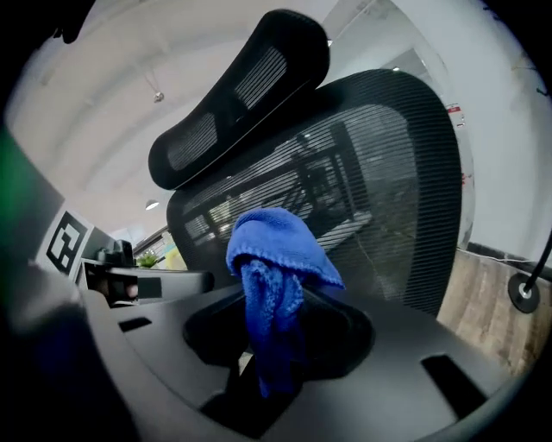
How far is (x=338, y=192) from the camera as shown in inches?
5.40

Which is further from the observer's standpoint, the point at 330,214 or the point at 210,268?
the point at 210,268

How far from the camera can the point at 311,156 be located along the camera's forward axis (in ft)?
0.453

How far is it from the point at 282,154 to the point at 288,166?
0.016 m

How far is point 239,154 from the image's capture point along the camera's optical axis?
175 mm

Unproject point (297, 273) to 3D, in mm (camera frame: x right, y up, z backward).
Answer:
(12, -35, -80)

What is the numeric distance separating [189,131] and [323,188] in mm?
255

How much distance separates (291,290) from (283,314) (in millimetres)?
17

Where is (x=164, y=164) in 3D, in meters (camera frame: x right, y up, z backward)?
(-0.234, 0.112, -0.203)

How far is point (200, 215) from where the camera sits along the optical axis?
240mm

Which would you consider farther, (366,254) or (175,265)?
(175,265)

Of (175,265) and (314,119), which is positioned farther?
(175,265)

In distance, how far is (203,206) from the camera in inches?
9.15

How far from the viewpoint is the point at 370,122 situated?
3.94 inches

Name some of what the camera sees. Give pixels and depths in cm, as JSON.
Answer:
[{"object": "blue cloth", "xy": [273, 249], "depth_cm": 8.1}]

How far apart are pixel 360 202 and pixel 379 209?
0.075 feet

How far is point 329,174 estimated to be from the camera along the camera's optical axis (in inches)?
5.36

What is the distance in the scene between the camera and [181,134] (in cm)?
18.9
